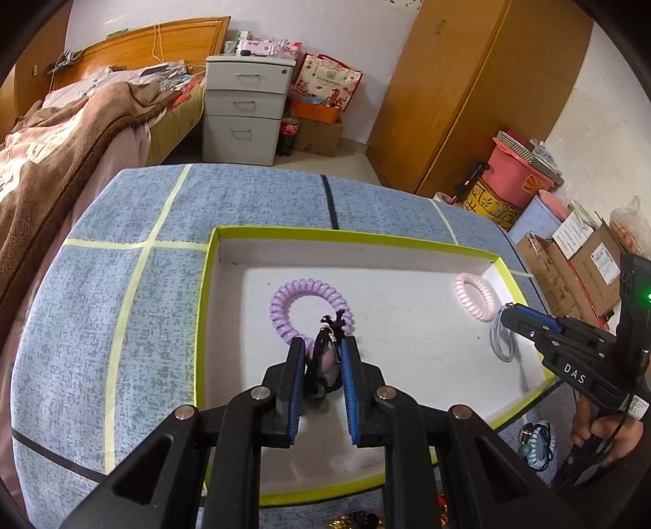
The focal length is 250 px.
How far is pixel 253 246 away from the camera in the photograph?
0.163 m

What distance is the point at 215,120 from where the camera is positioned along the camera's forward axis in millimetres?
923

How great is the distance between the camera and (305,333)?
152 mm

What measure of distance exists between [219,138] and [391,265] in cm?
119.5

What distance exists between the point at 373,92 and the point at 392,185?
71.4 cm

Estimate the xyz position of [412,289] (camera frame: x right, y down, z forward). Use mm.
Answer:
(76, 8, 200)

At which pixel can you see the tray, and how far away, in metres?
(420, 298), 0.195 metres

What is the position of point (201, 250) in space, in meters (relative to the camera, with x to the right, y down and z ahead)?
(-0.090, -0.022, 0.170)

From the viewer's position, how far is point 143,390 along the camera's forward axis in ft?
0.337

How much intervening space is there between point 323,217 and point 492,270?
7.67 inches

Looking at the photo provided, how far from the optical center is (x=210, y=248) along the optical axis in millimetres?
136

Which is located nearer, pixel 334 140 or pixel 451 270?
pixel 451 270

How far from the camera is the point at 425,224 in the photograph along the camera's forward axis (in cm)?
26.6

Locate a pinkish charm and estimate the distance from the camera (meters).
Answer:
[326, 358], 0.118 meters

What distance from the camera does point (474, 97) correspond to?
61.2 cm

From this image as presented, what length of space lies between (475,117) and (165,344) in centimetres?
110.9

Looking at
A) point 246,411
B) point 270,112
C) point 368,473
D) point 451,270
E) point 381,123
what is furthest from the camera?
point 381,123

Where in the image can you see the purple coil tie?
(309, 305)

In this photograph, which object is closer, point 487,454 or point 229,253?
point 487,454

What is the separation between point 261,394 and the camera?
7.3 centimetres
